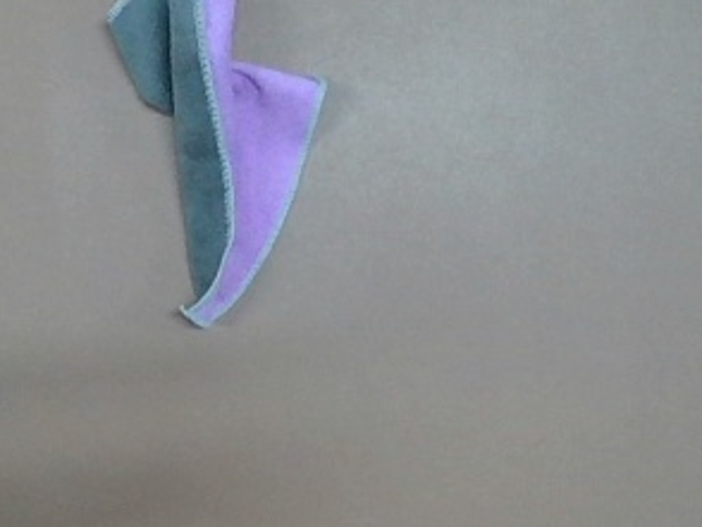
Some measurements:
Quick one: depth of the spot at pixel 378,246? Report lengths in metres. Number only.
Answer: 0.638
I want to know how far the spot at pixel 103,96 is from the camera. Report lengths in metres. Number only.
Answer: 0.615
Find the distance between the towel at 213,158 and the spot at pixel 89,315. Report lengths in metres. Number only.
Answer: 0.140
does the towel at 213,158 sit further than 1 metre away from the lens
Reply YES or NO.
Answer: NO.
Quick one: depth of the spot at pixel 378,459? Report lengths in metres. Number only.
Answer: 0.646
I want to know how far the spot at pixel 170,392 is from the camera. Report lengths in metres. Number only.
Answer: 0.630
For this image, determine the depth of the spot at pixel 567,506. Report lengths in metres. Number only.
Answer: 0.661
